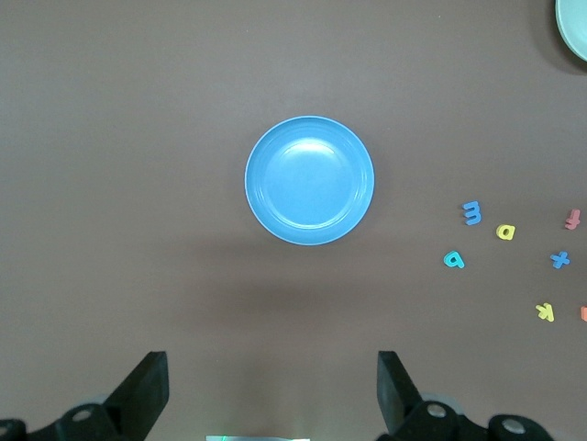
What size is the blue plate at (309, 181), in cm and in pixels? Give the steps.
True size: about 19.8 cm
Edges: (263, 226), (355, 134)
Apparent size = sqrt((355 - 263)^2 + (226 - 134)^2) = 130 px
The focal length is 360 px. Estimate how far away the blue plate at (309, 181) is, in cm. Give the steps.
Depth = focal length * true size / apparent size = 360 * 19.8 / 130 = 54.8 cm
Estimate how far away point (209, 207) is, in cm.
57.6
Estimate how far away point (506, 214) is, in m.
0.58
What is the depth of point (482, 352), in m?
0.62
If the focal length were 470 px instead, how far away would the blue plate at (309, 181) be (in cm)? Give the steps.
Depth = focal length * true size / apparent size = 470 * 19.8 / 130 = 71.6 cm
